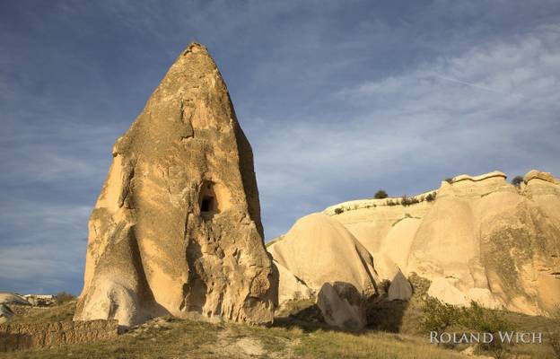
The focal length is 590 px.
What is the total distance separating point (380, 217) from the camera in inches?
1601

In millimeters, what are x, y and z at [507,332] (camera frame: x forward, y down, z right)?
(17312, 4479, 6660)

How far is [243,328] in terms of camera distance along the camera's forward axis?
13914mm

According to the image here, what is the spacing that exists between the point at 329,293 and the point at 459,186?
526 inches

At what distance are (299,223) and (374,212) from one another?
9534 millimetres

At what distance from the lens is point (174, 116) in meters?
15.8

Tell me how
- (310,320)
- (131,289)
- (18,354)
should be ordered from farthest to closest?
(310,320) → (131,289) → (18,354)

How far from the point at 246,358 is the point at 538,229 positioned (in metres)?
19.6

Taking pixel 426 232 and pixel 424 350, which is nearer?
pixel 424 350

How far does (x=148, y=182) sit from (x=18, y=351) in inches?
213

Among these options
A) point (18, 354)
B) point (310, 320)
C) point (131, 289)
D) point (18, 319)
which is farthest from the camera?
point (310, 320)

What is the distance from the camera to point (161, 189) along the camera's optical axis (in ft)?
49.0

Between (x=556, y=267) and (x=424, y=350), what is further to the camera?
(x=556, y=267)

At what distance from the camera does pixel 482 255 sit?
1115 inches

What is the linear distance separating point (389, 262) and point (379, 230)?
6.18 meters

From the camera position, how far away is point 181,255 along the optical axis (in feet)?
46.5

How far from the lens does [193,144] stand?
15609 mm

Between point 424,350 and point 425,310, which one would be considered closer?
point 424,350

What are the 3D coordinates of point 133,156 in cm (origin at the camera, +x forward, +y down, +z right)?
(1555, -60, -386)

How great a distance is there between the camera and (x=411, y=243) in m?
33.8

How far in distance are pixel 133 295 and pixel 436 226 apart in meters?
21.6

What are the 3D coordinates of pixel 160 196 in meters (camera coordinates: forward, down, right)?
(14.88, 0.42, -3.01)

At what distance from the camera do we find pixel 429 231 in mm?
31641
